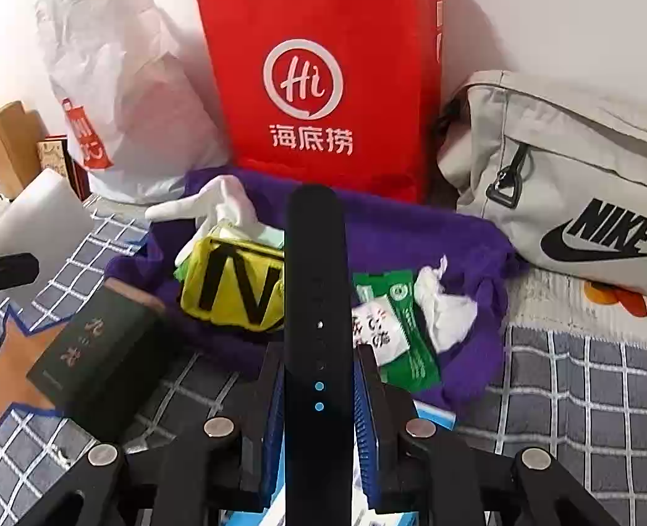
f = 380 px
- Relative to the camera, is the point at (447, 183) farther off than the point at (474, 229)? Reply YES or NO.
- YES
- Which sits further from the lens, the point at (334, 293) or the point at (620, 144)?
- the point at (620, 144)
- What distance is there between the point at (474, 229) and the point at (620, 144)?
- 6.7 in
